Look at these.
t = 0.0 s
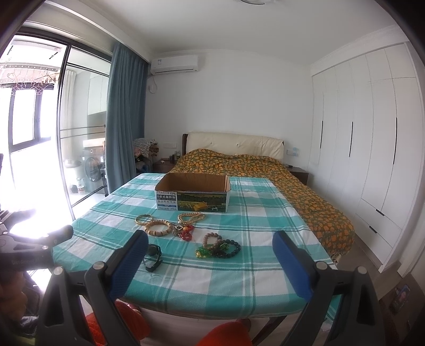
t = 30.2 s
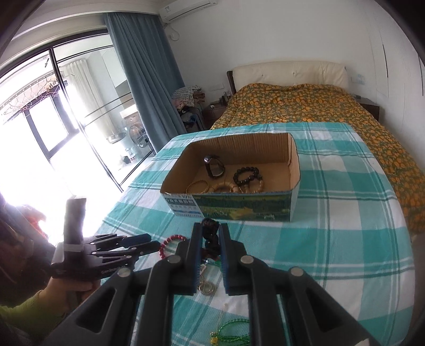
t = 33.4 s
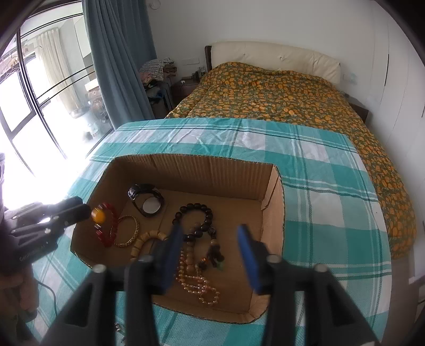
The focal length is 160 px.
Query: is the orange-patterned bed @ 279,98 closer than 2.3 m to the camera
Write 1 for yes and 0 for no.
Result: 1
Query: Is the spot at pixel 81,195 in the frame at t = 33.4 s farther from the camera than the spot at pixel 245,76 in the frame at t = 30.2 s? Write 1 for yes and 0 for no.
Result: 0
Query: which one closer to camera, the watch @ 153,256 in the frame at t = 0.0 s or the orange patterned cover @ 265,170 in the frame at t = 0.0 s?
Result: watch
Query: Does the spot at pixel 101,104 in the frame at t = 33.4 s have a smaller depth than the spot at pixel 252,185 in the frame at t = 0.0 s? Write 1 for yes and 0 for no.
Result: 0
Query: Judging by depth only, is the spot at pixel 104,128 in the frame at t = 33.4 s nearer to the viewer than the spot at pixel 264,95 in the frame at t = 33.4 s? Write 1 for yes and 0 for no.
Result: 0
